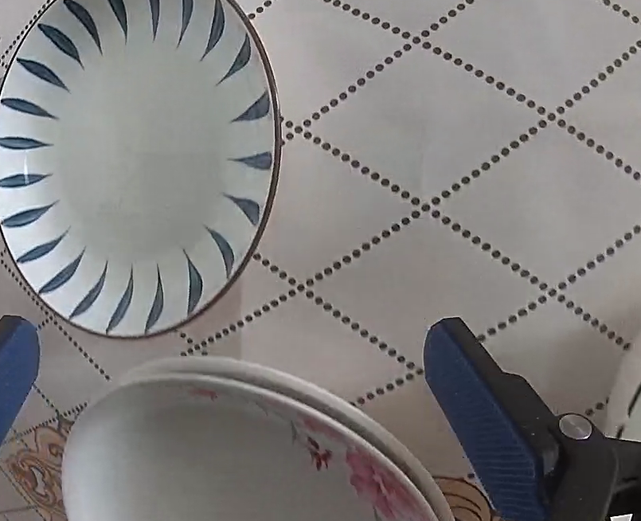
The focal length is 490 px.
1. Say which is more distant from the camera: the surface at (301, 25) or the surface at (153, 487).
The surface at (153, 487)
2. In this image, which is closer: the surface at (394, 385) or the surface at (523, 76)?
The surface at (523, 76)
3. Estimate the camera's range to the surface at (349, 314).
20.5 cm
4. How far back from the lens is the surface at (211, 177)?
21.5 cm
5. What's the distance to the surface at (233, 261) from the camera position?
21.1 cm
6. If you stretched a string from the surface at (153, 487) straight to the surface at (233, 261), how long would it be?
12.6 cm
